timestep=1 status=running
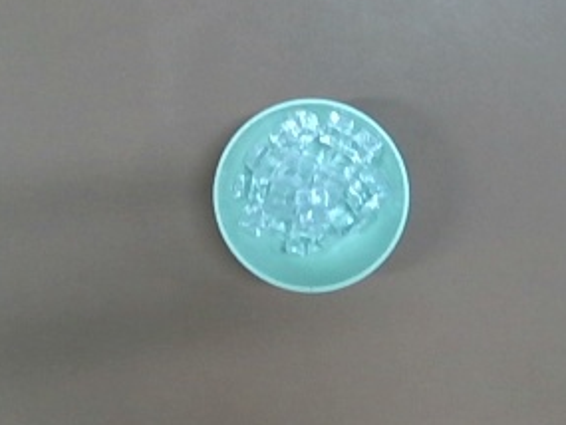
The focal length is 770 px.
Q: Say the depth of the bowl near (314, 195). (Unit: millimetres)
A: Roughly 556 millimetres.
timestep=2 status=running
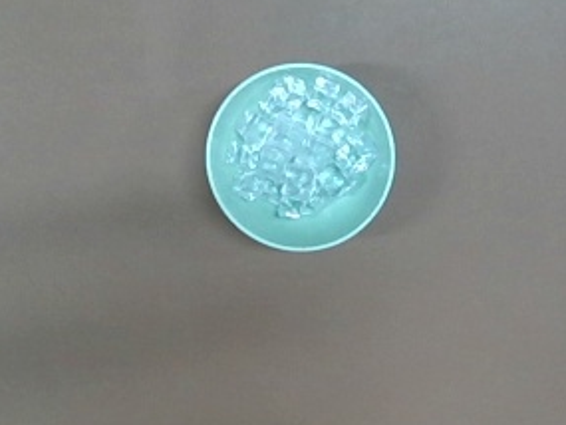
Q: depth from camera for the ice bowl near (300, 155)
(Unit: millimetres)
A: Its depth is about 574 millimetres.
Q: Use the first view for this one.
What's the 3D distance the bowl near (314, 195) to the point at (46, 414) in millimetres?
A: approx 284 millimetres
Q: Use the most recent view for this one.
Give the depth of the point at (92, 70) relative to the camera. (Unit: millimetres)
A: The depth is 597 millimetres.
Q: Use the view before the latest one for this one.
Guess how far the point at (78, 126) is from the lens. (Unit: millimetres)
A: Around 582 millimetres.
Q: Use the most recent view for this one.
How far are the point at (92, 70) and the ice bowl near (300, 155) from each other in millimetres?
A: It comes to 173 millimetres.
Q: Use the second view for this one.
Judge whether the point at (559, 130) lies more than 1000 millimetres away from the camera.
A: No
